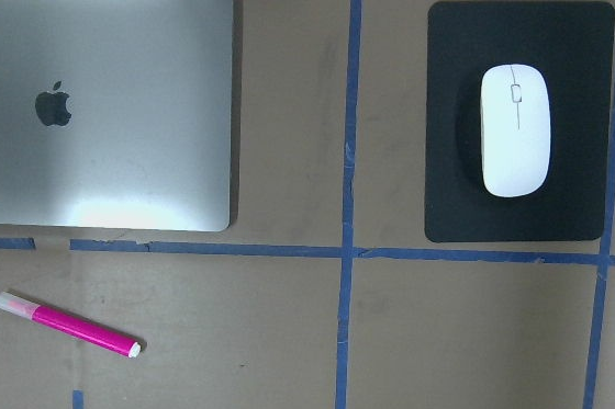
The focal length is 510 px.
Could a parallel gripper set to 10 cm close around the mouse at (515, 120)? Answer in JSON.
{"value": true}
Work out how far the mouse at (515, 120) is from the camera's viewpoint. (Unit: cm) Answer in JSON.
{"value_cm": 43.1}
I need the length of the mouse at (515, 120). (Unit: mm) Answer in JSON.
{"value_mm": 113}
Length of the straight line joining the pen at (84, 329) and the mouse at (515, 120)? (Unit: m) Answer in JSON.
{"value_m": 0.420}
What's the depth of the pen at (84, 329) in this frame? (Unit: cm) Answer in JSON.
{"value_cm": 46.1}
